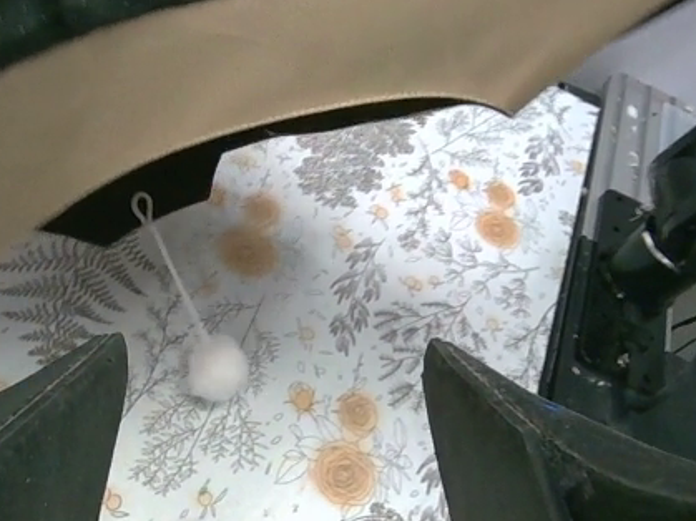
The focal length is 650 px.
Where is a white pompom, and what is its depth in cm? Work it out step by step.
Location: (218, 369)
Endpoints: (218, 335), (218, 402)
Size in the image = 402 - 335 = 67 px
Actual size ≈ 4.4 cm
Distance = focal length · actual size / size in the image = 650 · 4.4 / 67 = 42.7 cm
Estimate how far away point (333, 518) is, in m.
0.389
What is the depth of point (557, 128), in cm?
64.3
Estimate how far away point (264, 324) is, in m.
0.450
